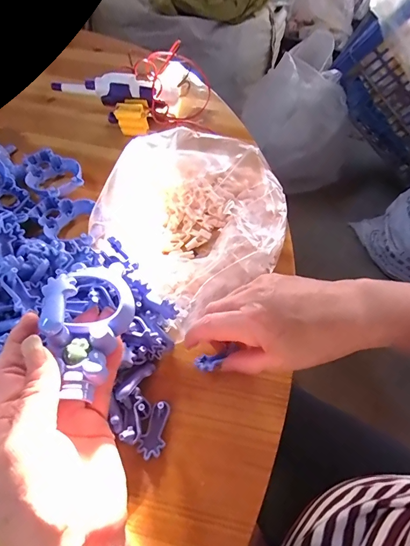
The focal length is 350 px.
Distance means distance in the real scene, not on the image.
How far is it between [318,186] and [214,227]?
1.190 m

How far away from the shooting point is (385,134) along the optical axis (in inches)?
50.46

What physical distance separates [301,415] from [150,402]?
0.325 m

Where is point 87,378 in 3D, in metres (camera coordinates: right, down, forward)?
(-0.069, 0.062, 0.208)

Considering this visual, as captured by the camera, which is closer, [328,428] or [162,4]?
[328,428]

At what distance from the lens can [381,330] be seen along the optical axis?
244mm

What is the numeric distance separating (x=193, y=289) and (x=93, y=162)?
236 mm

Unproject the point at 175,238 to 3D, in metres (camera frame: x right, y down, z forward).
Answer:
(-0.030, -0.037, 0.369)

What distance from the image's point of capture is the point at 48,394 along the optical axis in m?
0.187

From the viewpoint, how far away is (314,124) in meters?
1.254

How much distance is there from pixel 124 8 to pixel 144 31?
0.247 feet

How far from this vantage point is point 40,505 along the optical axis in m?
0.156

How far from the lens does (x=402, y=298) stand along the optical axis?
0.254 m

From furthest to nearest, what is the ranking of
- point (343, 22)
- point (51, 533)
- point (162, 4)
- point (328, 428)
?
point (343, 22) > point (162, 4) > point (328, 428) > point (51, 533)

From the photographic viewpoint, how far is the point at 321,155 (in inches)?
52.93

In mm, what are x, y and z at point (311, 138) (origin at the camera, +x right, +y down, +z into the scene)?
(395, -500, 1298)

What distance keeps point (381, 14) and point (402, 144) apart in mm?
418

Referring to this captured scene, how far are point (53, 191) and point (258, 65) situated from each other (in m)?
1.100

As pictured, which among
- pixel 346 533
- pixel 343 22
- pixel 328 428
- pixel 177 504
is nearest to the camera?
pixel 177 504

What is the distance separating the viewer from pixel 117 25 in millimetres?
1049

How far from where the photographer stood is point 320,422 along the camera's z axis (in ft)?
1.679

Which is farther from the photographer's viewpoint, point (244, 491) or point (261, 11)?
point (261, 11)
